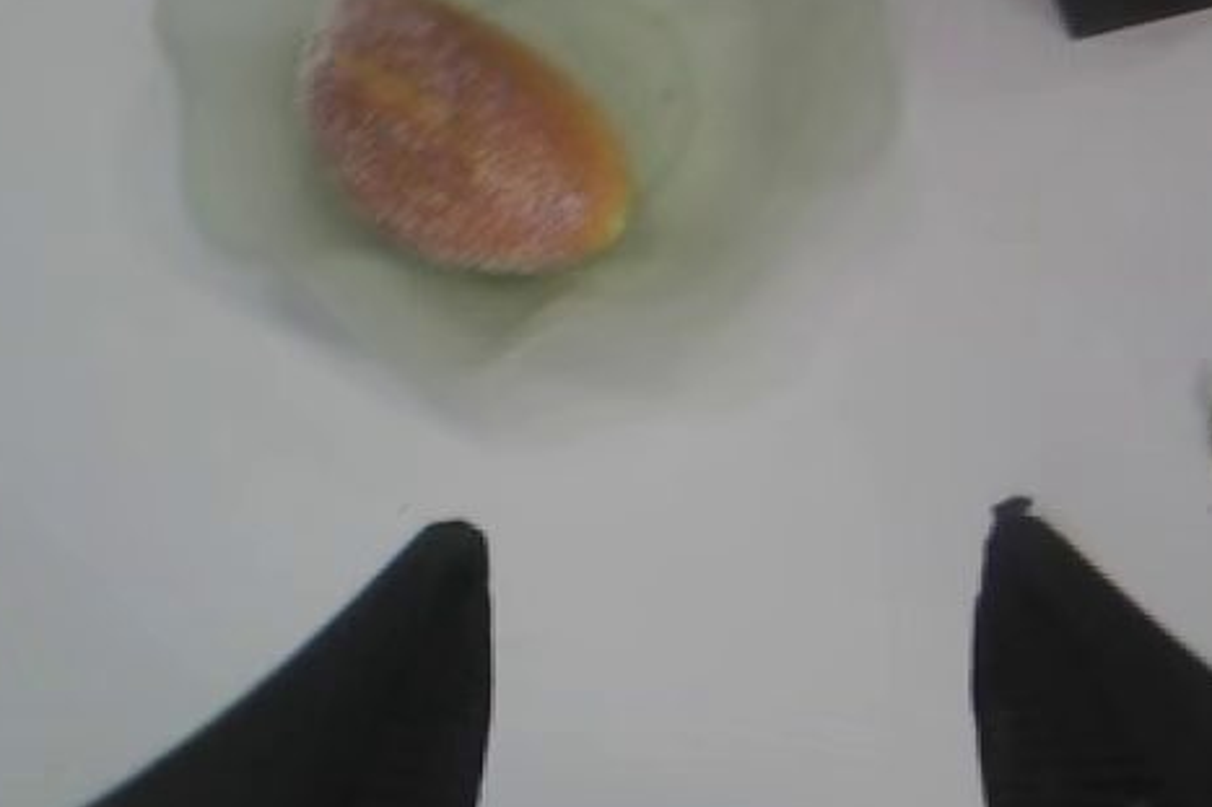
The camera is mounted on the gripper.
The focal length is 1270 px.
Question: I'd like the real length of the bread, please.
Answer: about 10.6 centimeters

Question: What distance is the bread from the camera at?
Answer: about 35.2 centimeters

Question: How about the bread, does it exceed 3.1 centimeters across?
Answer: yes

